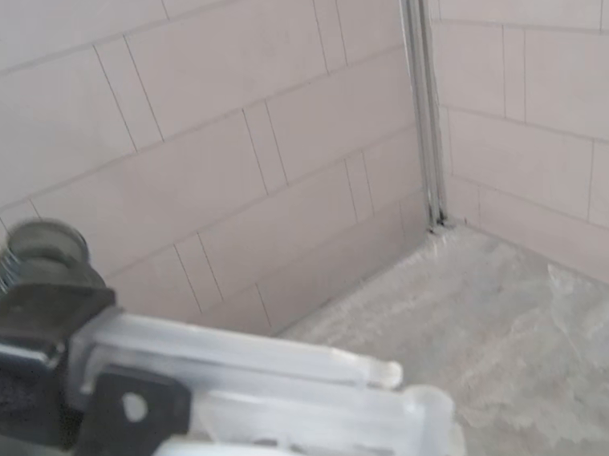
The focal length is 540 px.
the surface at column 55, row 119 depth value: 67.2 cm
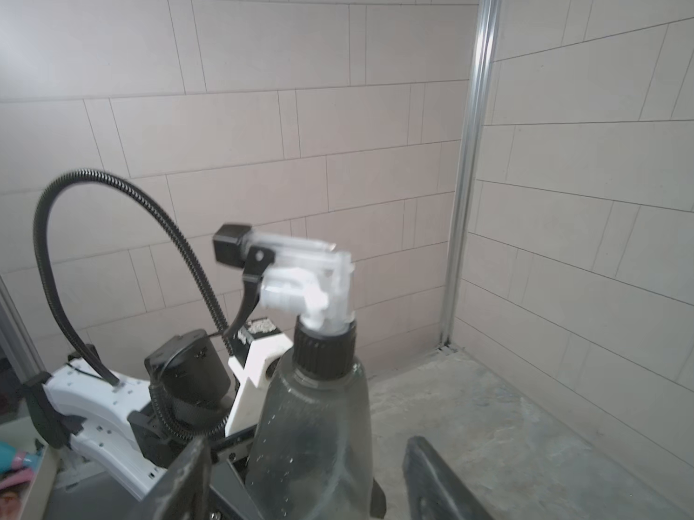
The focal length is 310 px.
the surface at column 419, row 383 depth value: 83.6 cm
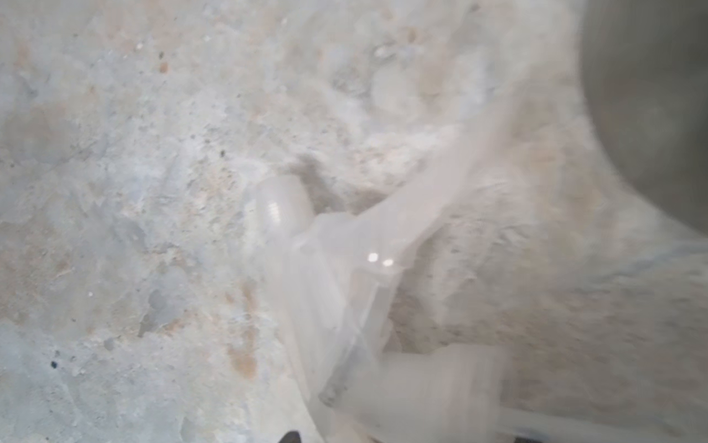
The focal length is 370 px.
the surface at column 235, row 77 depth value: 12.6 cm
